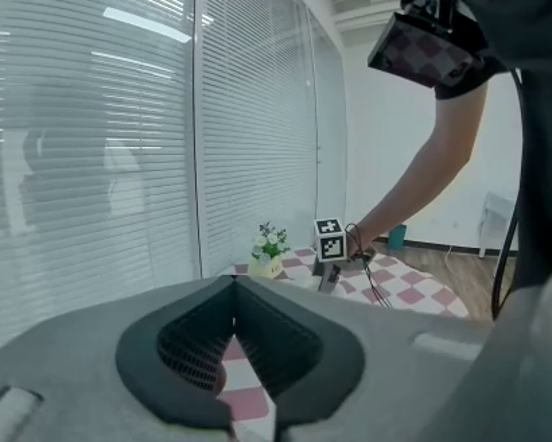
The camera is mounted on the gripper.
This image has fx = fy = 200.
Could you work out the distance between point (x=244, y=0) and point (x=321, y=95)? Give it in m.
0.980 m
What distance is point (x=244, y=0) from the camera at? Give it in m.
0.582 m
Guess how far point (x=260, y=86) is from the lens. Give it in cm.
78.2 cm
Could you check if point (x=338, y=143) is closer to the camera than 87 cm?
no
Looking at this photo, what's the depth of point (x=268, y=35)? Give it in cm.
77.5 cm
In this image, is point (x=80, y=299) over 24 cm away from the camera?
yes
